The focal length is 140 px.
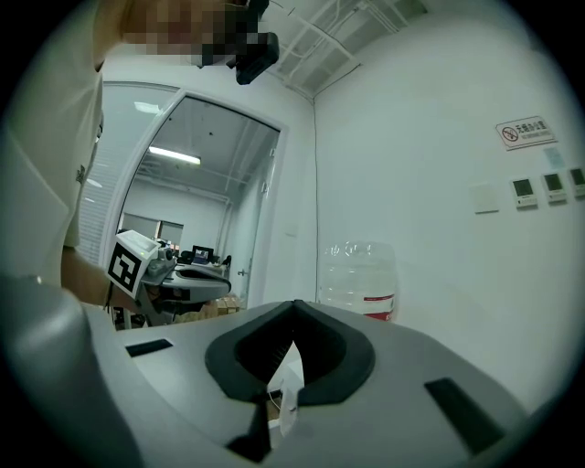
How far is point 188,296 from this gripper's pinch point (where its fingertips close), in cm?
16.4

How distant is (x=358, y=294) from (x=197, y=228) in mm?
4505

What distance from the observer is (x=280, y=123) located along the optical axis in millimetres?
1041

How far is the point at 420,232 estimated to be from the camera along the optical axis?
38.6cm

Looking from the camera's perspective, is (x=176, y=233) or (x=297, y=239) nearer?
(x=297, y=239)

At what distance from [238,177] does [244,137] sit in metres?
1.38

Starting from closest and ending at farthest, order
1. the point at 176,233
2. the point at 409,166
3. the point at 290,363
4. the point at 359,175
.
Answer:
the point at 409,166
the point at 359,175
the point at 290,363
the point at 176,233

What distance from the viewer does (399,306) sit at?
1.289ft

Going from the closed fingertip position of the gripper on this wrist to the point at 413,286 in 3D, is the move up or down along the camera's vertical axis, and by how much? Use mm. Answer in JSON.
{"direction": "down", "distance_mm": 127}

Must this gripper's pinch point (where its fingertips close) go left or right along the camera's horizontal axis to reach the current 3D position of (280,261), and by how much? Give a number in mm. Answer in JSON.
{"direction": "left", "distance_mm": 88}

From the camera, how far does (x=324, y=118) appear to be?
1.01 m

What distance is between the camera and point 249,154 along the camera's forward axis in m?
2.70

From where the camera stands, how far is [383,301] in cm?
31.1

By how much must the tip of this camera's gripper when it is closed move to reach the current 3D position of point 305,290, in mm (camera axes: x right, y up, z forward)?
(80, -296, 720)

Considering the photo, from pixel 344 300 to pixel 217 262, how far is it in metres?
3.96

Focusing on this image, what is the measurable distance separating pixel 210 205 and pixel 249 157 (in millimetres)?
2084

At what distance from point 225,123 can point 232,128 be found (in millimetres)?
177

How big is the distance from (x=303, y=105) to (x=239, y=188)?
3394 millimetres

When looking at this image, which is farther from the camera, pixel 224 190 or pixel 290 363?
pixel 224 190

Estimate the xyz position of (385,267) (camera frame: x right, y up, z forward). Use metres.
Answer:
(0.250, -0.091, 0.335)

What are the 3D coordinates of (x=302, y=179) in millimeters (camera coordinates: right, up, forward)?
(65, 445, 1085)

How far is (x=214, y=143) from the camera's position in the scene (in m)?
2.64

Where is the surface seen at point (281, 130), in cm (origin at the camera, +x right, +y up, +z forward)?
(-10.6, 91.1, 104.6)

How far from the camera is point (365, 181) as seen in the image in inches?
24.41

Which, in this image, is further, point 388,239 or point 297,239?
point 297,239

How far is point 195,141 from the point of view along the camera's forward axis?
252.5 centimetres

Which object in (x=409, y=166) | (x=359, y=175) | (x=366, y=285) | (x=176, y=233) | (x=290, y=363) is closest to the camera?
(x=366, y=285)
